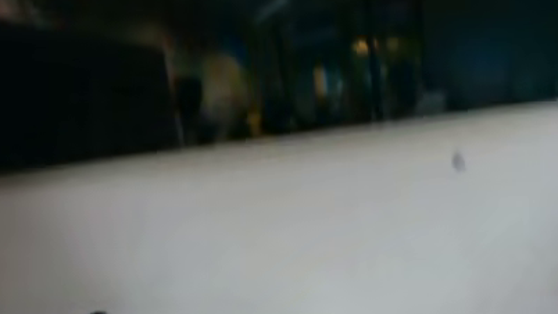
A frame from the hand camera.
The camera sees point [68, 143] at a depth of 88.8 cm.
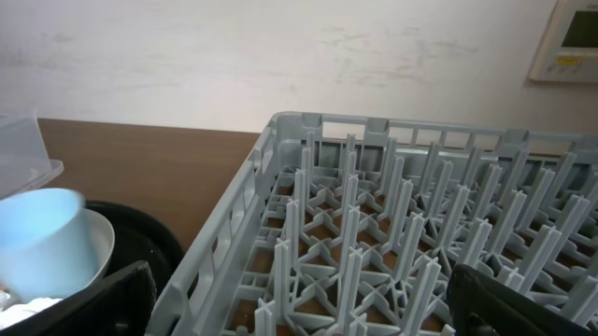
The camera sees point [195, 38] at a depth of 55.9 cm.
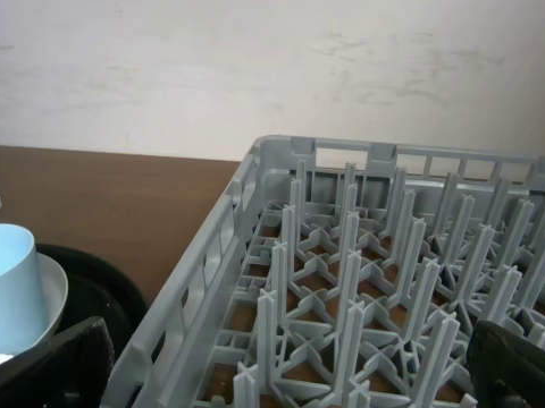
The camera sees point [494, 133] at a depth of 54.7 cm.
